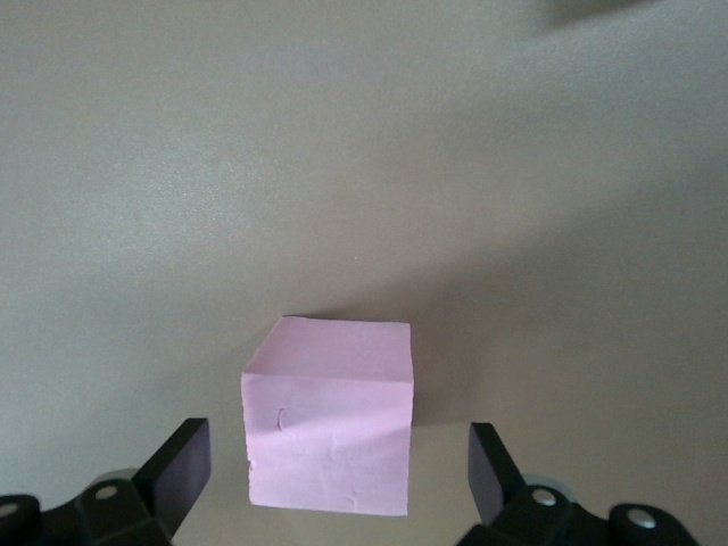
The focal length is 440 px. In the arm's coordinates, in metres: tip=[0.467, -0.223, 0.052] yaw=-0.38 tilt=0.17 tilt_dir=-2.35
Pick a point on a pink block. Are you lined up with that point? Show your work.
Pink block: at (328, 415)
Spot straight below the gripper: (339, 444)
Error right in the image ≈ -0.003 m
Error up in the image ≈ 0.013 m
Image right, in the arm's axes = (cos(yaw), sin(yaw)) = (cos(-0.38), sin(-0.38)) = (0.929, -0.371)
Image up, in the arm's axes = (-sin(yaw), cos(yaw)) = (0.371, 0.929)
Move = error right × image right + error up × image up = -0.003 × (0.929, -0.371) + 0.013 × (0.371, 0.929) = (0.002, 0.013) m
Target = tip + move = (0.467, -0.223) + (0.002, 0.013) = (0.469, -0.210) m
Distance to move = √(0.002² + 0.013²) = 0.013 m
Lined up (within 0.02 m)? 0.013 < 0.02, so yes
